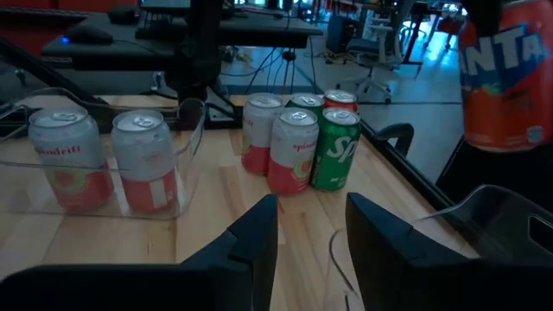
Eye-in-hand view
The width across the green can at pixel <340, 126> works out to 0.056 meters.
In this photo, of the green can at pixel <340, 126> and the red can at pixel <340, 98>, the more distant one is the red can.
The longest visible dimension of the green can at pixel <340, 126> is 0.126 meters.
